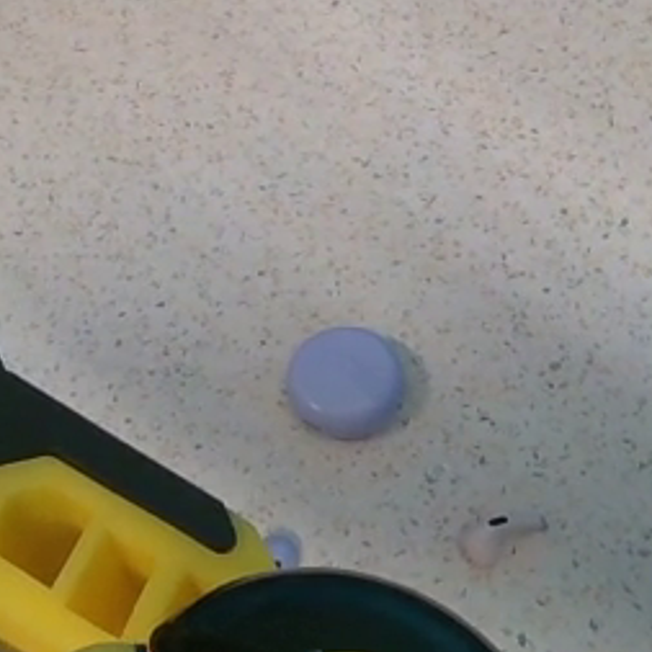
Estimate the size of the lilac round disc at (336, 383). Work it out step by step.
Real size ≈ 4.8 cm
Endpoints: (287, 383), (403, 383)
Size in pixels = 403 − 287 = 116 px
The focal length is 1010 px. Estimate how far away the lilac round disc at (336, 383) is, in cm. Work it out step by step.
Depth = focal length × real size ÷ size in pixels = 1010 × 4.8 ÷ 116 = 41.8 cm
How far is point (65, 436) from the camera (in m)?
0.125
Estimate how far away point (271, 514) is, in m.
0.412
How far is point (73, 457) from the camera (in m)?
0.124
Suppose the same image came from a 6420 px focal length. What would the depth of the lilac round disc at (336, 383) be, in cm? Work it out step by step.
Depth = focal length × real size ÷ size in pixels = 6420 × 4.8 ÷ 116 = 265.7 cm
